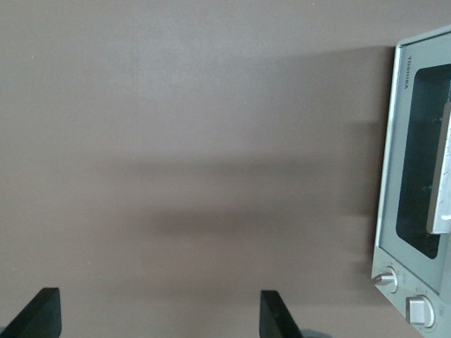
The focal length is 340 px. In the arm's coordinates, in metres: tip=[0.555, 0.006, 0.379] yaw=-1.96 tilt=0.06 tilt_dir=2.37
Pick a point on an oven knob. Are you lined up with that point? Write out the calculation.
Oven knob: at (419, 313)
Where the gripper would land: (188, 162)
Offset right in the picture ≈ 0.274 m
Offset up in the picture ≈ -0.160 m
Picture right, in the arm's axes = (cos(yaw), sin(yaw)) = (cos(-1.96), sin(-1.96)) = (-0.379, -0.925)
Picture up, in the arm's axes = (-sin(yaw), cos(yaw)) = (0.925, -0.379)
Move = offset right × picture right + offset up × picture up = 0.274 × (-0.379, -0.925) + (-0.160) × (0.925, -0.379) = (-0.252, -0.193) m
New position = tip + move = (0.555, 0.006) + (-0.252, -0.193) = (0.303, -0.187) m
Distance to move = √((-0.252)² + (-0.193)²) = 0.317 m
Lined up (within 0.02 m)? 0.317 ≥ 0.02, so no
